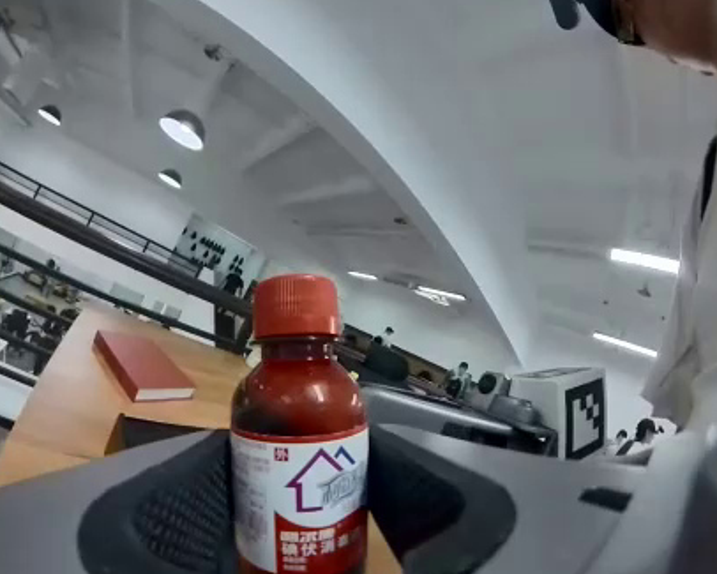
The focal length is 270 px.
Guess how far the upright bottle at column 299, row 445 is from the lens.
6.5 cm
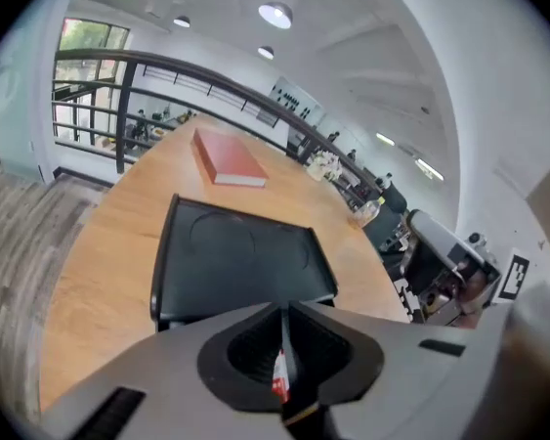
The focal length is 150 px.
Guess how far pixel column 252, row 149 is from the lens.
63.8 cm
